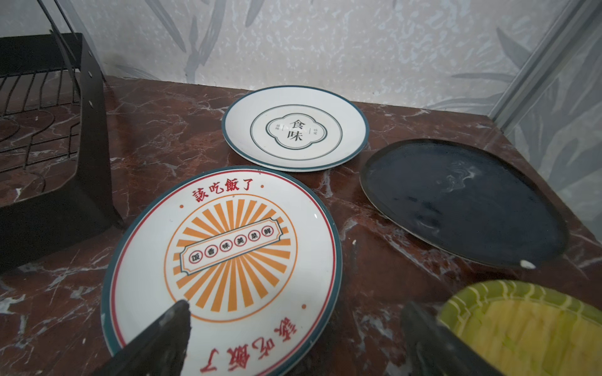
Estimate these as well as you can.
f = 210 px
(1) Find: distance between gripper tips and the white plate at (295, 128). (Unit: inches) Round it.
Solution: 10 in.
(2) Find: distance between gripper tips and the dish rack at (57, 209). (Unit: inches) Round it.
Solution: 7 in.
